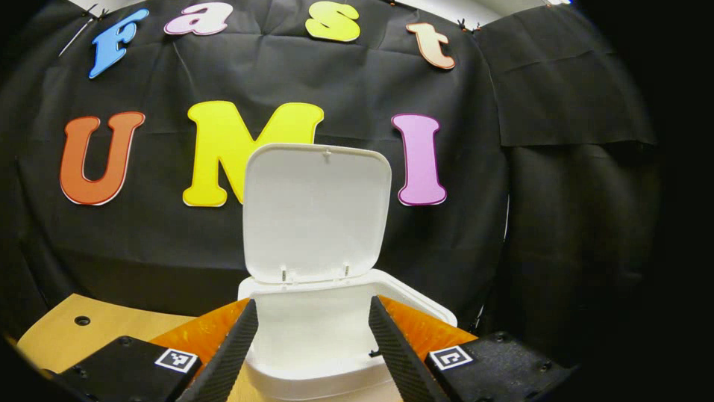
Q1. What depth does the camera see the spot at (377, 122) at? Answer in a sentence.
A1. I'd say 709 millimetres.

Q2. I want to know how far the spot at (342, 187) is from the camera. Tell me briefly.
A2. Around 299 millimetres.

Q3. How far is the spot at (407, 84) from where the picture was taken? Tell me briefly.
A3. Looks like 729 millimetres.

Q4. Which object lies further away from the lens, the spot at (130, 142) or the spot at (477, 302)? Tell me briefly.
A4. the spot at (477, 302)

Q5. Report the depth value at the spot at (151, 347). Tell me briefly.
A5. Estimated at 49 millimetres.

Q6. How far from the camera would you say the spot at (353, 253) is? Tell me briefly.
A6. Roughly 330 millimetres from the viewpoint.

